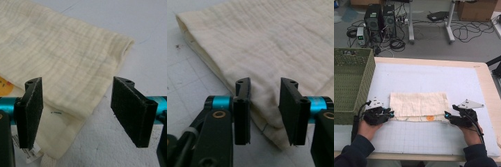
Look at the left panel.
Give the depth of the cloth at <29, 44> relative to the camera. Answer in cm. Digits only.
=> 19.0
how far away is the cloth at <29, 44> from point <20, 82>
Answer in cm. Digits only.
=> 6.2
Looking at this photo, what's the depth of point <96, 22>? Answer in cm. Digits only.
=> 23.2
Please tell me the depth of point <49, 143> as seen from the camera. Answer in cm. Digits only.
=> 12.2
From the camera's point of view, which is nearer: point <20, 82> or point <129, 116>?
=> point <129, 116>
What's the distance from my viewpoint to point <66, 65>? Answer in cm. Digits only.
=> 17.6
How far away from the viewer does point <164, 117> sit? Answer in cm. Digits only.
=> 7.6
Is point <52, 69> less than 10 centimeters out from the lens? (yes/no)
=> No
